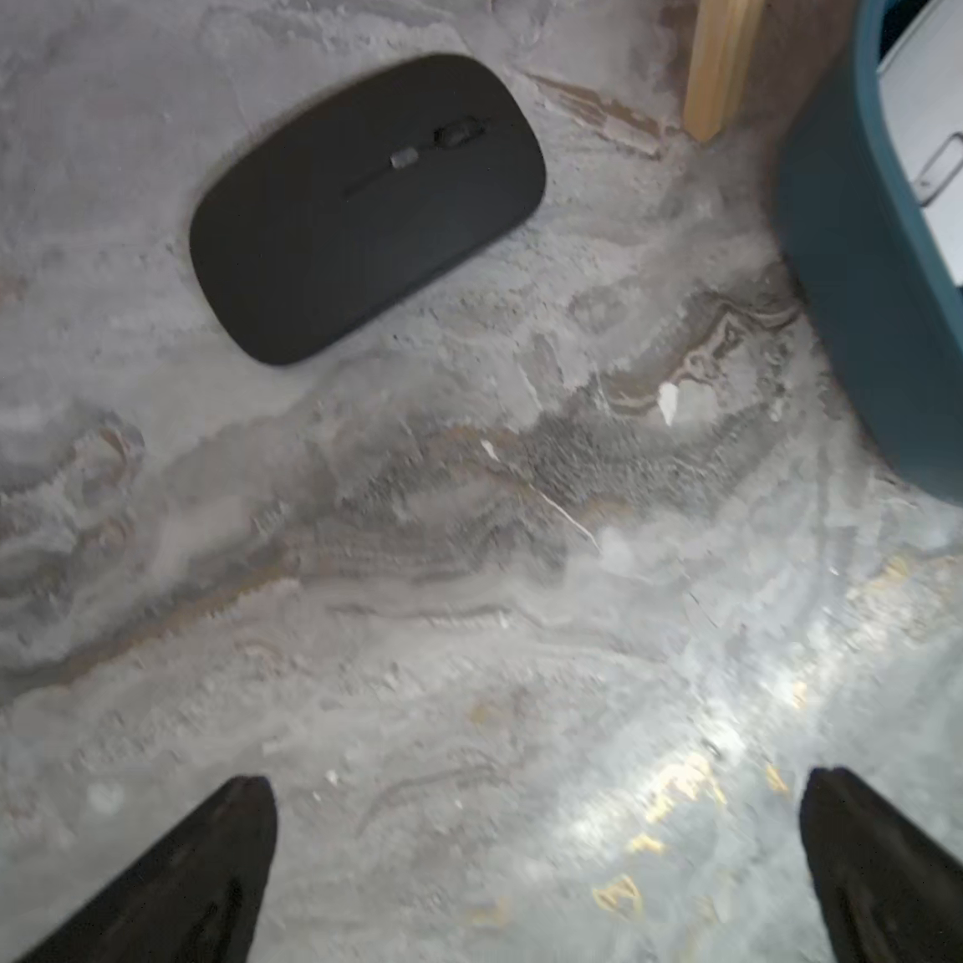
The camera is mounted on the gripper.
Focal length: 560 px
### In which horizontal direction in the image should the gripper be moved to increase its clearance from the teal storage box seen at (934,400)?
Left.

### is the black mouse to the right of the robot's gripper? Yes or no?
No.

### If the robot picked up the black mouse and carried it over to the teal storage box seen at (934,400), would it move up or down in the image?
Down.

